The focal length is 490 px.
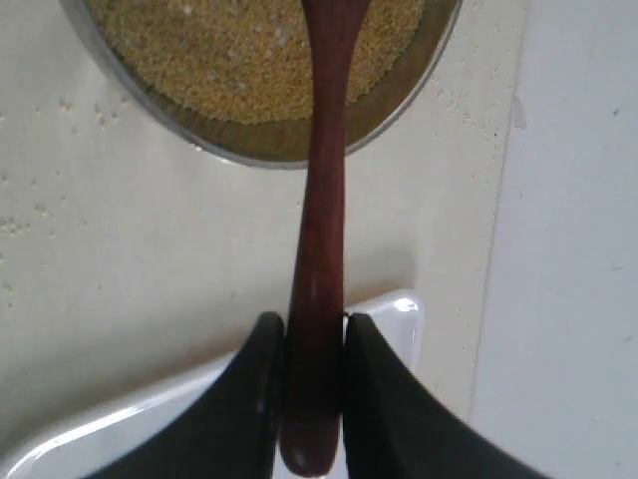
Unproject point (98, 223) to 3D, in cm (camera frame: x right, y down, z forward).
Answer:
(-8.7, 0.2, 19.6)

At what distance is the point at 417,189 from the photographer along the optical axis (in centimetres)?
31.6

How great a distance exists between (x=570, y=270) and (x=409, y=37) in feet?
0.786

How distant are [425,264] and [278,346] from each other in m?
0.267

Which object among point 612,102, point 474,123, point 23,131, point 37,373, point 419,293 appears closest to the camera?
point 23,131

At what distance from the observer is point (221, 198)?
8.96 inches

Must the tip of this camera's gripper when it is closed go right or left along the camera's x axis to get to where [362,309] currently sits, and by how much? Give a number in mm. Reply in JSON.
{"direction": "right", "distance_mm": 29}

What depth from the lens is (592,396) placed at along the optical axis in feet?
1.191

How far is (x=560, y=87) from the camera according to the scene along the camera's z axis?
318 mm

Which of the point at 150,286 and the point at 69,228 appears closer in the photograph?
the point at 69,228

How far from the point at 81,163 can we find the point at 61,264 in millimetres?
41

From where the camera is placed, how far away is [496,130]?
0.349 m

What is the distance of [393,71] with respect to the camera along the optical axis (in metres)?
0.190

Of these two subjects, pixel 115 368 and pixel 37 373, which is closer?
pixel 37 373

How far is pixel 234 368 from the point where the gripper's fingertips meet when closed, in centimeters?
3.4

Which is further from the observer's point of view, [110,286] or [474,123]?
[474,123]

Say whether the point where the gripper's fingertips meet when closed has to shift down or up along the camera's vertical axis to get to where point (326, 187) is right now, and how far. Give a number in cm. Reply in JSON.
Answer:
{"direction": "up", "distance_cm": 3.9}

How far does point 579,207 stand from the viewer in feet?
1.084

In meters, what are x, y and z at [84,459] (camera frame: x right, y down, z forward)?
(-0.107, 0.111, 0.228)

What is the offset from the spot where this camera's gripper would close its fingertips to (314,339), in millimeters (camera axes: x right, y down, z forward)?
(0, -7, -17)

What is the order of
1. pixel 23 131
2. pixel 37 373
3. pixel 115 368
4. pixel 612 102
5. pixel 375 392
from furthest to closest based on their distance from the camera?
pixel 612 102
pixel 115 368
pixel 37 373
pixel 23 131
pixel 375 392

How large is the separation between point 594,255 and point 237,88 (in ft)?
0.900

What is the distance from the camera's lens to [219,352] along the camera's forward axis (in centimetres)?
25.7

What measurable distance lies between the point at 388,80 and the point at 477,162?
0.180 meters

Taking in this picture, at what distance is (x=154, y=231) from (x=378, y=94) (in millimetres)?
110

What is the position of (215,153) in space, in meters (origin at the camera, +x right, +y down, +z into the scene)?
(-0.029, -0.019, 0.142)

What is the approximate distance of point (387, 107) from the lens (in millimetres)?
184
